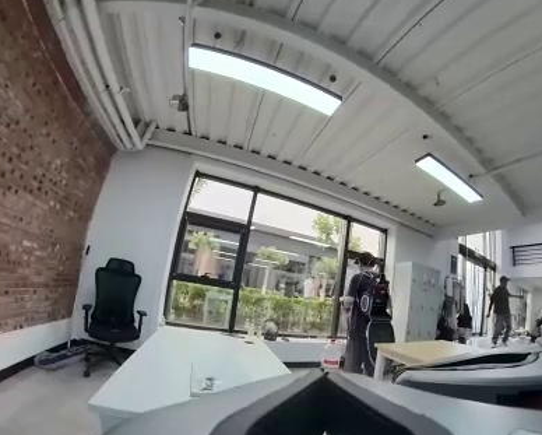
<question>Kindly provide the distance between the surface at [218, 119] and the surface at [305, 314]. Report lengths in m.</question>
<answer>2.95</answer>
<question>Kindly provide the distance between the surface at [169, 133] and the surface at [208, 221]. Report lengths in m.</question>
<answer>1.33</answer>
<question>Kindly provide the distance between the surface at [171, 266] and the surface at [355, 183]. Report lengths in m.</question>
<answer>2.95</answer>
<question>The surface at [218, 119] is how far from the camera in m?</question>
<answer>2.63</answer>
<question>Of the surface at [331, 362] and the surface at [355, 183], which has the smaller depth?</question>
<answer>surface at [331, 362]</answer>
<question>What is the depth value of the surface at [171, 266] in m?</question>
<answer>2.76</answer>
